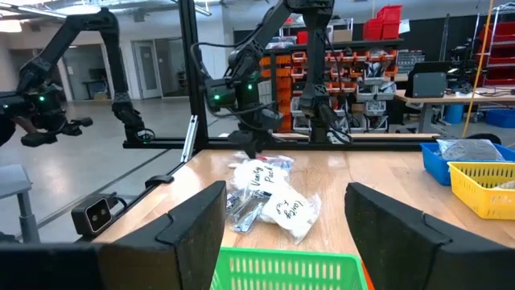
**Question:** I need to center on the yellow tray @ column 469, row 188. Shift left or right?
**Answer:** Right.

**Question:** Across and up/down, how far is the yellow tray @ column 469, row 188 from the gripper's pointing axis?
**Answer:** 0.327 m to the right and 0.151 m down.

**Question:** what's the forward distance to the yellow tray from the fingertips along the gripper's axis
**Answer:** 0.263 m.

